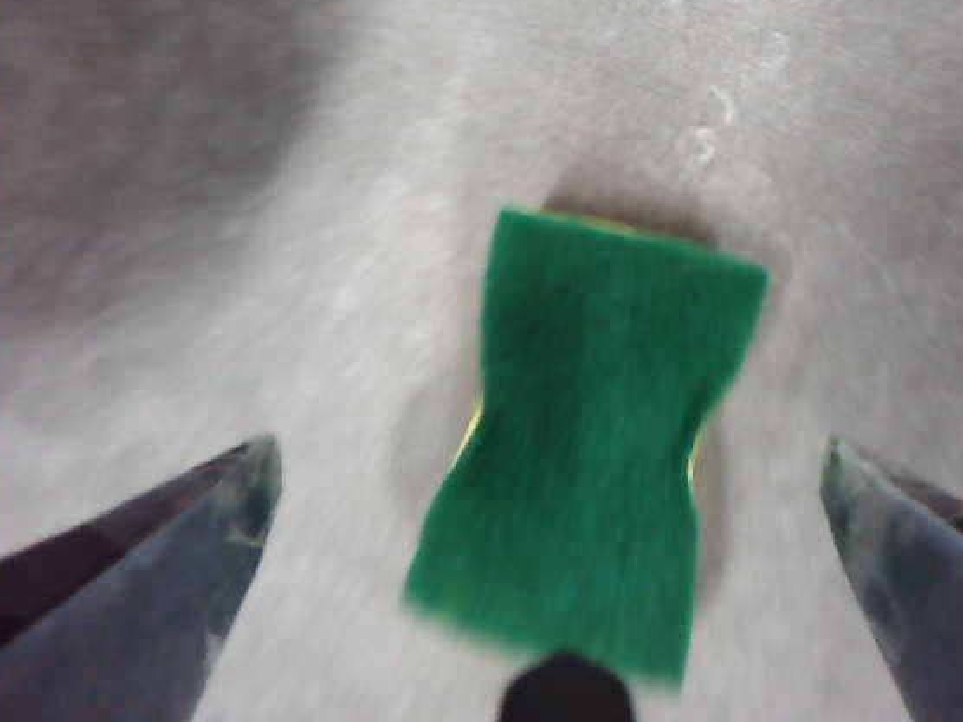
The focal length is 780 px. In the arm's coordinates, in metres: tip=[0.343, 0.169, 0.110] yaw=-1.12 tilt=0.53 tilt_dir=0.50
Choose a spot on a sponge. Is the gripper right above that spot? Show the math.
Sponge: pixel (593, 445)
Going straight down, the gripper lands at: (563, 471)
Error right in the picture ≈ 0.007 m
Error up in the picture ≈ 0.005 m
Picture right, in the arm's axes = (cos(yaw), sin(yaw)) = (cos(-1.12), sin(-1.12)) = (0.436, -0.900)
Picture up, in the arm's axes = (-sin(yaw), cos(yaw)) = (0.900, 0.436)
Move = error right · picture right + error up · picture up = 0.007 · (0.436, -0.900) + 0.005 · (0.900, 0.436) = (0.008, -0.004) m
Target = tip + move = (0.343, 0.169) + (0.008, -0.004) = (0.351, 0.165) m
Length of the move = √(0.008² + (-0.004)²) = 0.009 m
Lined up (within 0.02 m)? 0.009 < 0.02, so yes
